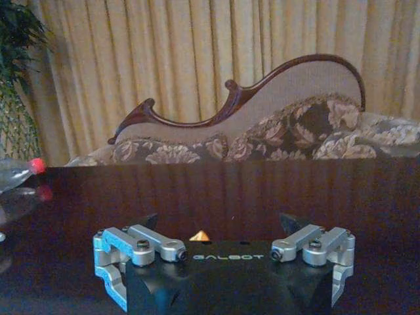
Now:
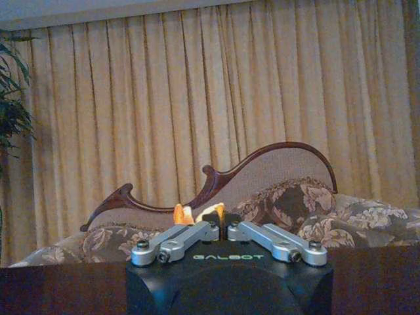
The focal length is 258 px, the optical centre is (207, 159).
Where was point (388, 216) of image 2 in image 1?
[417, 134]
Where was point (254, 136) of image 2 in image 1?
[281, 48]
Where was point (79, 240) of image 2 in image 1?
[109, 151]
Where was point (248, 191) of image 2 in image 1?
[271, 107]
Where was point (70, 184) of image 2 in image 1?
[92, 99]
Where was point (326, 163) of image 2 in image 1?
[358, 78]
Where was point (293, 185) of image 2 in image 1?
[319, 101]
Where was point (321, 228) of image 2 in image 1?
[345, 144]
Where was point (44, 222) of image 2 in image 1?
[74, 136]
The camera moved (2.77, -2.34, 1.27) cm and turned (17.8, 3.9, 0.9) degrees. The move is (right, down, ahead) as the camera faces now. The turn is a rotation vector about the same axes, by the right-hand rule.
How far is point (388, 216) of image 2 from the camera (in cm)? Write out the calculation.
Match in image 1: (417, 134)
Lens distortion: small
Corrected for the turn = (417, 134) rotated by (-17.8, -3.9, -0.9) degrees = (393, 211)
Shift in x = 393 - 388 = 5 px, too small to triangulate
Estimated depth: about 98.4 cm
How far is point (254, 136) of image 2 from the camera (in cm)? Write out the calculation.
Match in image 1: (281, 48)
Lens distortion: small
Corrected for the turn = (281, 48) rotated by (-17.8, -3.9, -0.9) degrees = (256, 134)
Shift in x = 256 - 254 = 2 px, too small to triangulate
Estimated depth: about 224.6 cm
